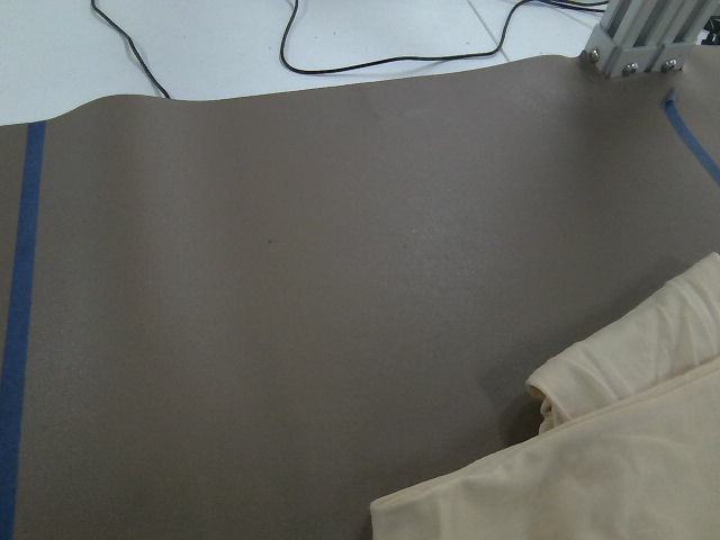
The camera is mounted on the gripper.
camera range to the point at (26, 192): 28 cm
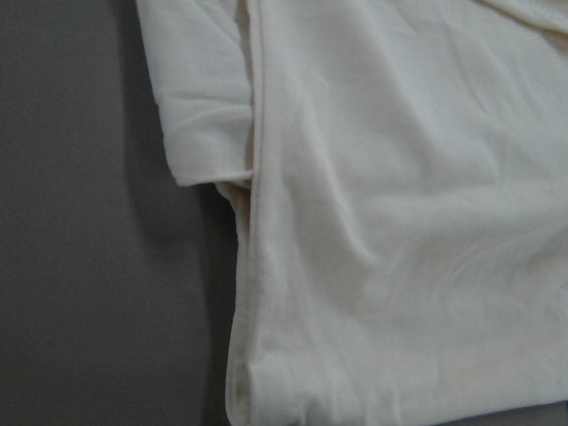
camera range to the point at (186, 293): 16 cm
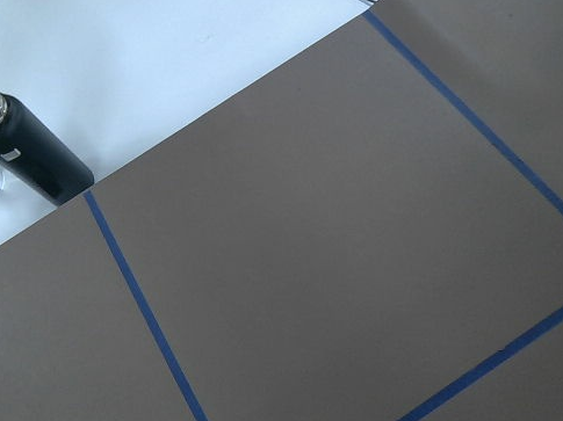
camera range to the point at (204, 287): 56 cm
